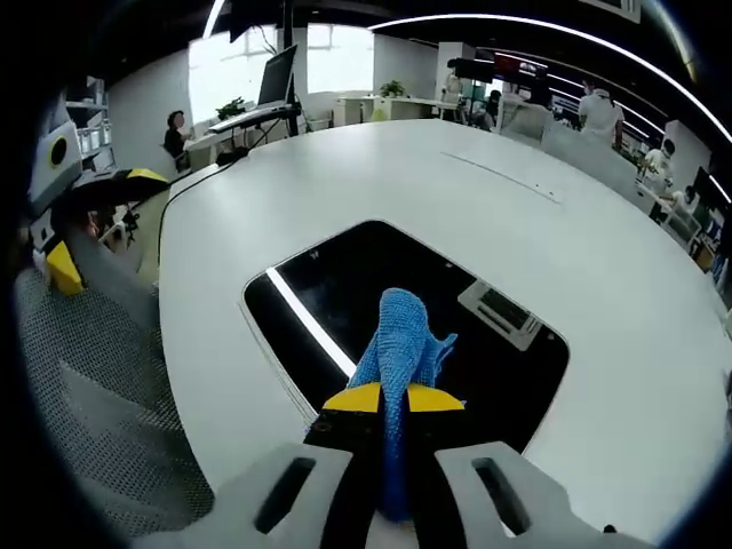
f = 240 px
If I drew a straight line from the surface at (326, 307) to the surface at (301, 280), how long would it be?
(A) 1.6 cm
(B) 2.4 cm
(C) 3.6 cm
C
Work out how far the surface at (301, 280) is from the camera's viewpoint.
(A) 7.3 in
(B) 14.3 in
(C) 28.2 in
A
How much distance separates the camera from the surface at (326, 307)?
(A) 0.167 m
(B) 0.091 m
A
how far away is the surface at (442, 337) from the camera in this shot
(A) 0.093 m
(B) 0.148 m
B
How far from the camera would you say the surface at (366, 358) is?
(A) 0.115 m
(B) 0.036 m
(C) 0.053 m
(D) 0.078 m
A
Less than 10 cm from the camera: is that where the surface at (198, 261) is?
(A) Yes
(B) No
B
